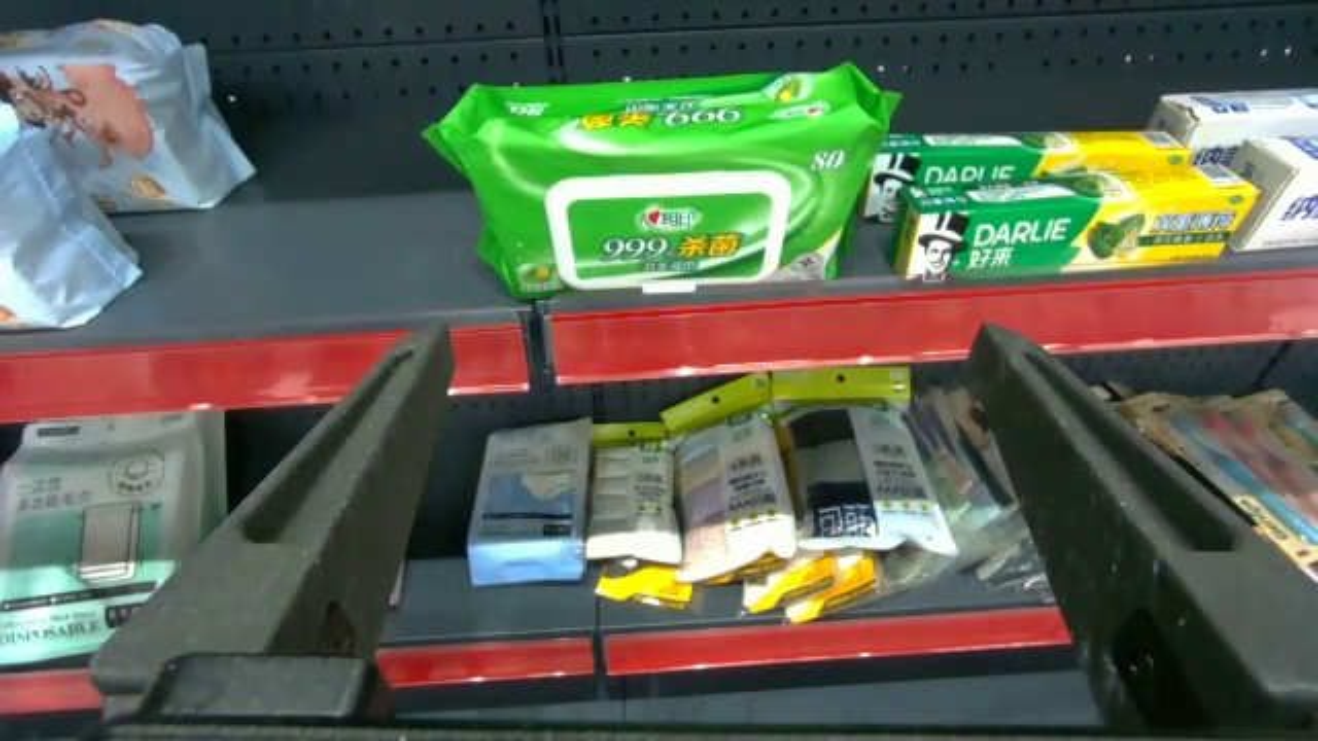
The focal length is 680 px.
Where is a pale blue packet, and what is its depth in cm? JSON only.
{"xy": [528, 513], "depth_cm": 72.3}
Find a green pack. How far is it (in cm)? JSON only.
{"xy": [666, 184], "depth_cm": 31.1}
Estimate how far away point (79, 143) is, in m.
0.44
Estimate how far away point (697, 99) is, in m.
0.33
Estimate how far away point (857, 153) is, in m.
0.31
